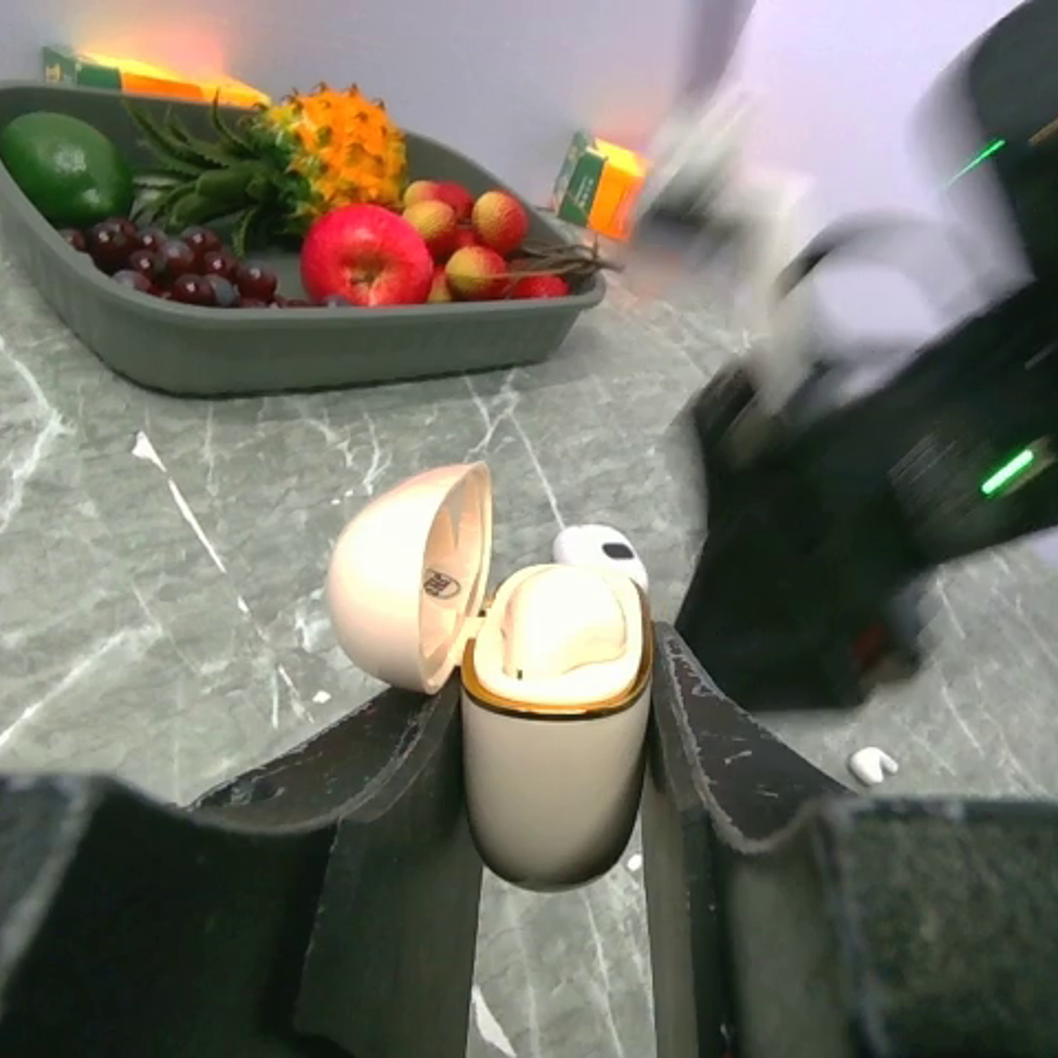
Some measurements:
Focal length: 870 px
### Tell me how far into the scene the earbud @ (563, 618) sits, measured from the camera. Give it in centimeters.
Around 10 centimeters.

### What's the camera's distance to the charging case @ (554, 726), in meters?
Around 0.09 meters.

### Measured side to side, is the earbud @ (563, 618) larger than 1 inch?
Nope.

